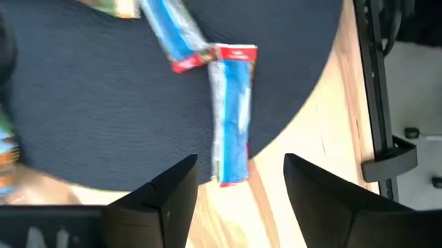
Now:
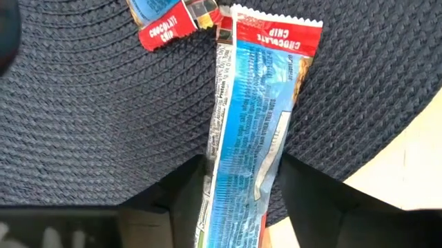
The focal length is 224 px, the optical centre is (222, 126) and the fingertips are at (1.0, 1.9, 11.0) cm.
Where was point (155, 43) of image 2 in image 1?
[183, 69]
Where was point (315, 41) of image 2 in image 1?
[254, 54]
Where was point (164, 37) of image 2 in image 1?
[187, 67]
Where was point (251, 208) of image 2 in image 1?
[240, 138]
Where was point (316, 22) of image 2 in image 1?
[254, 46]
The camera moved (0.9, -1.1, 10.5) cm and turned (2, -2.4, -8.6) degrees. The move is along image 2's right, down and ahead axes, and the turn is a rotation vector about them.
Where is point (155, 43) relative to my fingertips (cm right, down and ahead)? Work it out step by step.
Same point in image 1: (183, 69)
Lens distortion: small
Without the rotation = (183, 69) rotated by (-2, 2.4, 8.6) degrees = (201, 73)
Shift in x = 201 − 155 = 46 px
Pixels from centre = 201 − 222 = -21 px
Depth = (focal length × move right − pixels from centre × move ahead) / shift = (224 × 0.9 − (-21) × 10.5) / 46 = (201.6 − (-220.5)) / 46 = 422.1 / 46 = 9.2 cm
Right of the camera = (x − centre x) × depth / focal length = (155 − 222) × 9.2 / 224 = -2.8 cm
Down from the camera = (y − centre y) × depth / focal length = (43 − 126) × 9.2 / 224 = -3.4 cm
Offset = (right, down, depth) − fingertips = (-2.8, -3.4, 9.2) − (1.0, 1.9, 11.0) = (-3.8, -5.3, -1.8) cm
Would closing now pinch that exact spot? no
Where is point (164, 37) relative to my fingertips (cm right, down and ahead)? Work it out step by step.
Same point in image 1: (187, 67)
Lens distortion: small
Without the rotation = (187, 67) rotated by (-2, 2.4, 8.6) degrees = (205, 72)
Shift in x = 205 − 164 = 41 px
Pixels from centre = 205 − 222 = -17 px
Depth = (focal length × move right − pixels from centre × move ahead) / shift = (224 × 0.9 − (-17) × 10.5) / 41 = (201.6 − (-178.5)) / 41 = 380.1 / 41 = 9.3 cm
Right of the camera = (x − centre x) × depth / focal length = (164 − 222) × 9.3 / 224 = -2.4 cm
Down from the camera = (y − centre y) × depth / focal length = (37 − 126) × 9.3 / 224 = -3.7 cm
Offset = (right, down, depth) − fingertips = (-2.4, -3.7, 9.3) − (1.0, 1.9, 11.0) = (-3.4, -5.6, -1.7) cm
Would closing now pinch that exact spot? no
